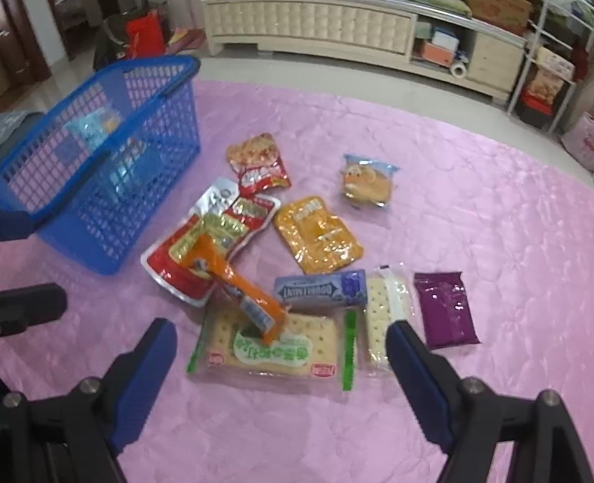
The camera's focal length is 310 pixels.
From where the camera stands, is the surface at (514, 66) or the snacks @ (274, 350) closer? the snacks @ (274, 350)
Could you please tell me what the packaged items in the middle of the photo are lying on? They are lying on a pink, quilted-looking cloth.
Range to the surface at (271, 81) in cm? about 128.8 centimeters
What is the depth value of the surface at (474, 38) in cm? about 103.2 centimeters
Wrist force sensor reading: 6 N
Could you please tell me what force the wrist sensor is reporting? The wrist force sensor is reporting 6 N.
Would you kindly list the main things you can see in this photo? I can see a blue plastic basket, several packaged snacks, a blue Doublemint pack, a pink cloth, a cream-coloured cabinet and a white rack in the background, and dark gripper parts at the edges.
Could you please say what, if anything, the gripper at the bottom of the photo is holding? The gripper does not appear to be holding anything, as its jaws are open with nothing clasped between them.
